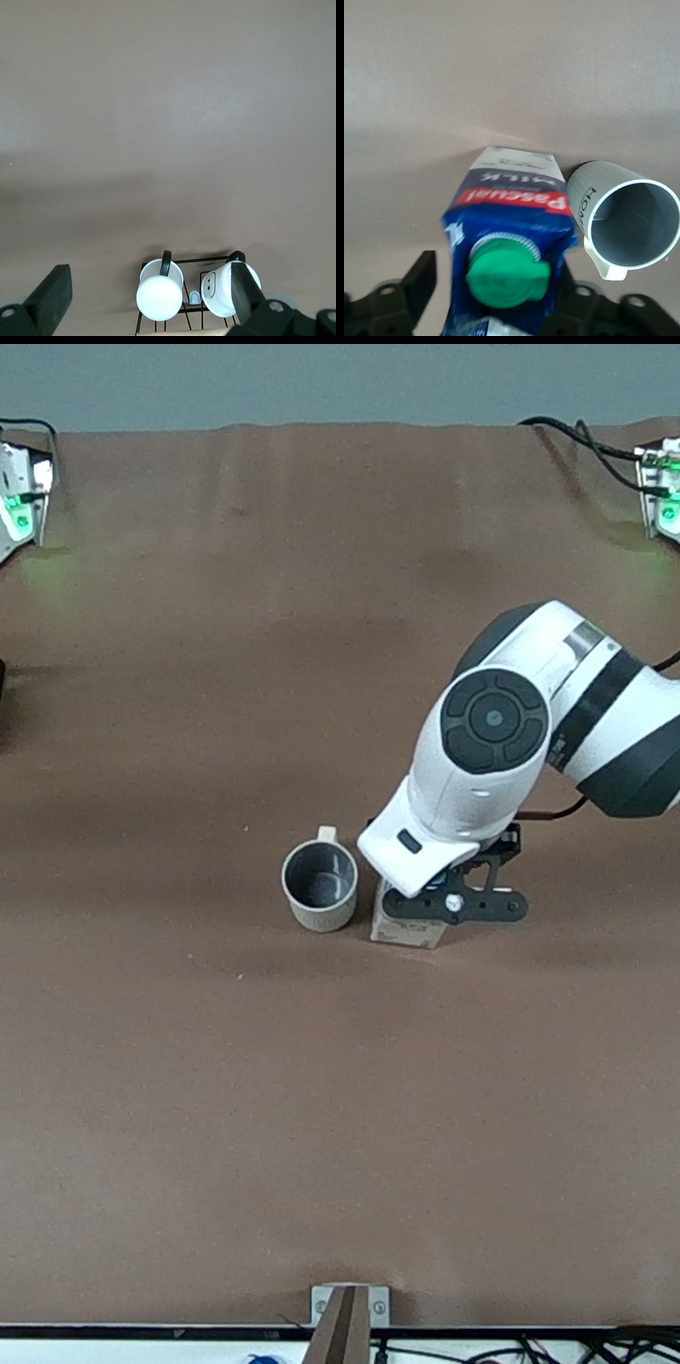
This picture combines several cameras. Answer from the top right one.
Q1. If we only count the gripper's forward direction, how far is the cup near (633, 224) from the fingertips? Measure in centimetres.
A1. ~11.8 centimetres

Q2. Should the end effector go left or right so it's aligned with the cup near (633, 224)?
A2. right

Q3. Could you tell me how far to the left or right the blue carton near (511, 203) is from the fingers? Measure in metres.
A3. right 0.012 metres

